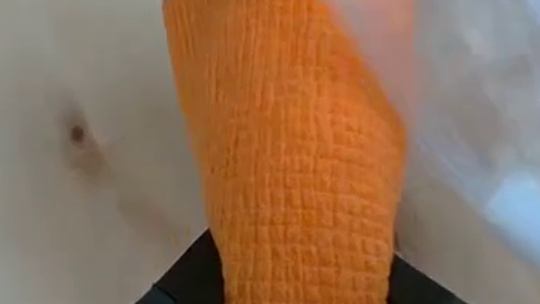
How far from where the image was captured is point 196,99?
0.09 meters

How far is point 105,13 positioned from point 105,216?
2.73 inches

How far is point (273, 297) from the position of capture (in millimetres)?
70

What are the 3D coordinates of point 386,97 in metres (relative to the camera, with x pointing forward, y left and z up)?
(0.089, -0.020, 0.009)

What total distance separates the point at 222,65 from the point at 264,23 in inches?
0.40

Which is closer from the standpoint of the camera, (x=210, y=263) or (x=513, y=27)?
(x=210, y=263)

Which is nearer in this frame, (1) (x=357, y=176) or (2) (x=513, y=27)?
(1) (x=357, y=176)

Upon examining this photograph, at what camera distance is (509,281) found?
0.13 metres

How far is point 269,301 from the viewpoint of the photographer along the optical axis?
2.76 inches

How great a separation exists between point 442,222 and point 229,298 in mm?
79

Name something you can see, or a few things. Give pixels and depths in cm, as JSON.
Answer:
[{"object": "orange bandage", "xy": [295, 159], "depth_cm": 7.8}]

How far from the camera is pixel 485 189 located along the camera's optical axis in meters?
0.14

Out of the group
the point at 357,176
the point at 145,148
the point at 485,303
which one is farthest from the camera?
the point at 145,148

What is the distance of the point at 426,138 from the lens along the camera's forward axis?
0.14 meters

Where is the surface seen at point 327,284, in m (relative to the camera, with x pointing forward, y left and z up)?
(0.071, -0.008, -0.019)

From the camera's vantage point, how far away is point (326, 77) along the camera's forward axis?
0.08 m

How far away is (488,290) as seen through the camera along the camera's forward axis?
126mm
